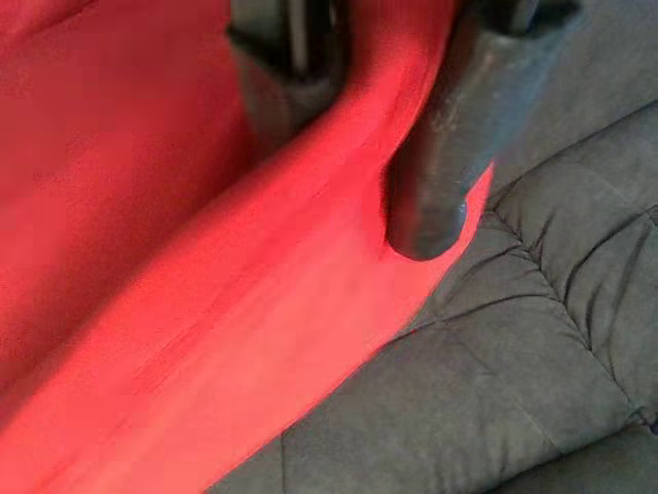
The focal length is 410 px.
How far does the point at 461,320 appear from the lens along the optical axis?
51.5cm

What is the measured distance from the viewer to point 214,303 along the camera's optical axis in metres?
0.065

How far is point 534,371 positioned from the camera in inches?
18.79

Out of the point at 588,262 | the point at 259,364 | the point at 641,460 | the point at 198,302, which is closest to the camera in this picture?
the point at 198,302

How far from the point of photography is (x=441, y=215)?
0.074m

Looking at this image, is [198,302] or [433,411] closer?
[198,302]

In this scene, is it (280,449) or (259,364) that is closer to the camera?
(259,364)

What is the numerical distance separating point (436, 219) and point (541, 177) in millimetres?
559

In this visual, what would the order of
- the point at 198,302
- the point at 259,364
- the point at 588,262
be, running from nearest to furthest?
1. the point at 198,302
2. the point at 259,364
3. the point at 588,262

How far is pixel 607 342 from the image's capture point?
1.566 feet

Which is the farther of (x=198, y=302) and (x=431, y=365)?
(x=431, y=365)

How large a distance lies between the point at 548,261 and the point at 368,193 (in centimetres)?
54.0

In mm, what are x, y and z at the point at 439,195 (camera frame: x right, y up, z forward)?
(18, 9, 67)

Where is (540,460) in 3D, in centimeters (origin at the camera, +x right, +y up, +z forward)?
(23.1, -23.2, 44.5)

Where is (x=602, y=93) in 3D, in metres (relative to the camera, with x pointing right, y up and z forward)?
(0.340, 0.199, 0.503)

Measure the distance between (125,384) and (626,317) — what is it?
1.843 feet

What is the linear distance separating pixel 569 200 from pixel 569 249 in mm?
67

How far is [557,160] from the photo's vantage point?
0.553 meters

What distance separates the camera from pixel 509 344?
49.3 centimetres

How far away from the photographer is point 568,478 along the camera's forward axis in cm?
42.9

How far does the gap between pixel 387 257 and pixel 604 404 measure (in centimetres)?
49.9

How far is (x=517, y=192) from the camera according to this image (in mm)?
568

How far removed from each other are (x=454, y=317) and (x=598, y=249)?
0.659ft
